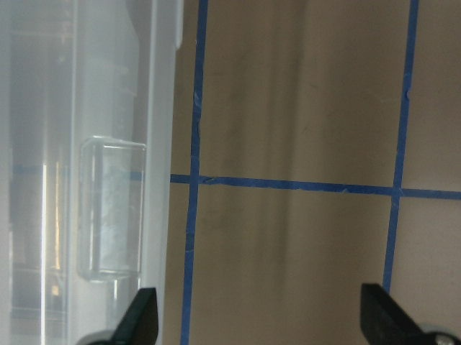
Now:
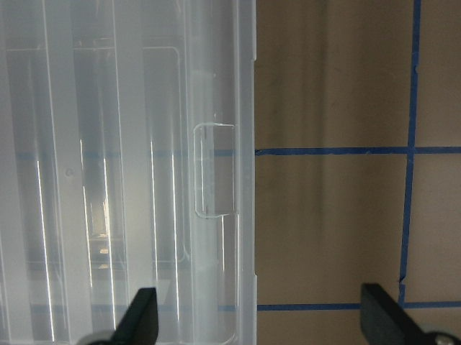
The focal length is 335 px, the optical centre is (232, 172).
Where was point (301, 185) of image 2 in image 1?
[261, 226]
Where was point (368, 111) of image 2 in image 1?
[348, 140]
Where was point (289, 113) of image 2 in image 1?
[251, 134]
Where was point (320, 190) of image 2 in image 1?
[284, 234]
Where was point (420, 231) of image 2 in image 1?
[402, 291]
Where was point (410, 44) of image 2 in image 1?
[402, 64]
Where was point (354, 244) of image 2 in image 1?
[322, 304]
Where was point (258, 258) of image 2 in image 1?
[201, 314]
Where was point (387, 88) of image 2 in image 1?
[372, 114]
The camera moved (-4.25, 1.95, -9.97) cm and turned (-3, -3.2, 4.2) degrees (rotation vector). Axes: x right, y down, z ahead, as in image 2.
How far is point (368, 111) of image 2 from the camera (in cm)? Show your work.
Match in image 1: (348, 140)
Lens distortion: small
Without the rotation = (348, 140) rotated by (3, 3.2, -4.2) degrees = (367, 112)
Shift in x = 367 − 368 = -1 px, too small to triangulate
Depth ≈ 47.6 cm
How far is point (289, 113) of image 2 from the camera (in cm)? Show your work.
Match in image 1: (251, 134)
Lens distortion: small
Without the rotation = (251, 134) rotated by (3, 3.2, -4.2) degrees = (267, 114)
Shift in x = 267 − 289 = -22 px
Pixels from centre = 267 − 232 = 35 px
Depth = (focal length × move right − pixels from centre × move ahead) / shift = (335 × (-4.25) − 35 × (-9.97)) / (-22) = (-1423.75 − (-348.95)) / (-22) = -1074.8 / (-22) = 48.9 cm
